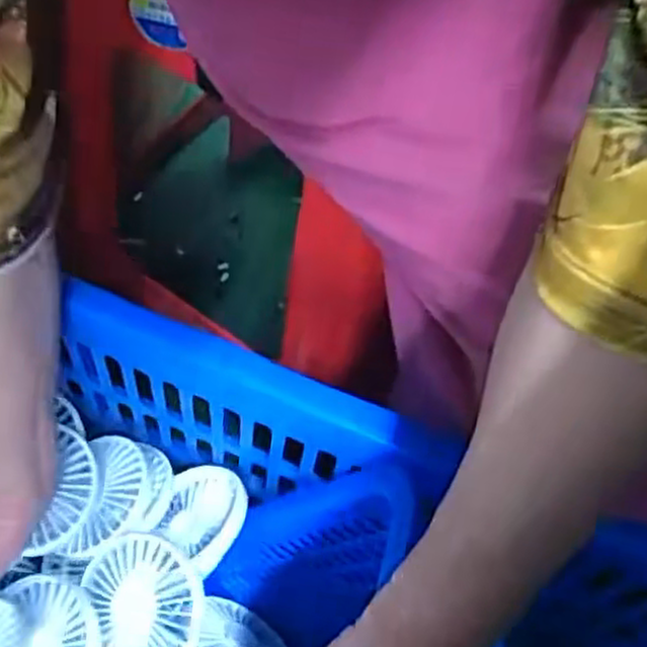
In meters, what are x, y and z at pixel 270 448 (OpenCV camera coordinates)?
(-0.030, 0.072, 0.442)

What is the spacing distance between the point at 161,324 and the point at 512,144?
7.45 inches

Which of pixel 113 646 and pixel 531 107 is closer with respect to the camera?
pixel 531 107

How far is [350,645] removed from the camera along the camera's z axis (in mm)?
287

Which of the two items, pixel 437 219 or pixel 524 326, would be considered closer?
pixel 524 326

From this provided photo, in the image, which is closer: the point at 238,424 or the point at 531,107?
the point at 531,107

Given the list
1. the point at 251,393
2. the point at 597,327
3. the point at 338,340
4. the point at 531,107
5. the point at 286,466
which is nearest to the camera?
the point at 597,327

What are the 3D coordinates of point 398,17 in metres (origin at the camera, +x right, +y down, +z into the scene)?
(0.026, -0.111, 0.318)

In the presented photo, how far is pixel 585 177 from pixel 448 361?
0.188 m

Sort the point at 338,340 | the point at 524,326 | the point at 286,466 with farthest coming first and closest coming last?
the point at 338,340 > the point at 286,466 > the point at 524,326

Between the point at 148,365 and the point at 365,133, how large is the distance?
0.588ft

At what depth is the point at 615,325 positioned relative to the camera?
0.236 metres

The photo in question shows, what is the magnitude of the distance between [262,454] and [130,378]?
0.295 ft

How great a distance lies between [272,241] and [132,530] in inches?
21.21

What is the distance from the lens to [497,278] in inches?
13.37

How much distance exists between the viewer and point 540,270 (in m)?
0.253

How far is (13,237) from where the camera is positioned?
334 mm

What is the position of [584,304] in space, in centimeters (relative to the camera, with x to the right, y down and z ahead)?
(7.3, -0.4, 24.0)

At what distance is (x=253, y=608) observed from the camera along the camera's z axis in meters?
0.538

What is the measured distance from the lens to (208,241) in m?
0.932

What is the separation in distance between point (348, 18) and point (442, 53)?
3.9 cm

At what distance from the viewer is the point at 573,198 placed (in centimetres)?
24.6

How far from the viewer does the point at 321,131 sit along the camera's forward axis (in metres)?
0.337
